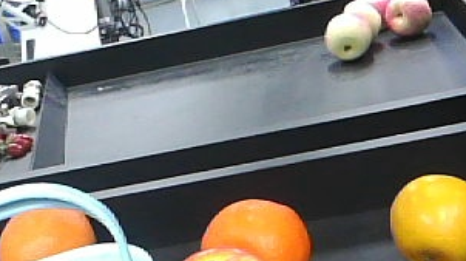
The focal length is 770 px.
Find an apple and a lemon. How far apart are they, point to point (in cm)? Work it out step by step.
Apple: pixel (408, 13), depth ≈ 136.0 cm
Lemon: pixel (438, 213), depth ≈ 62.1 cm
Offset across the image ≈ 31.3 cm
Depth offset = 136.0 − 62.1 = 73.9 cm
Straight-line distance = √(offset across the image² + depth offset²) = √(31.3² + 73.9²) = 80.3 cm
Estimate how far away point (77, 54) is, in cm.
159.5
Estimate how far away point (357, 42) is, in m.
1.311
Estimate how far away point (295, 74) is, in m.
1.348
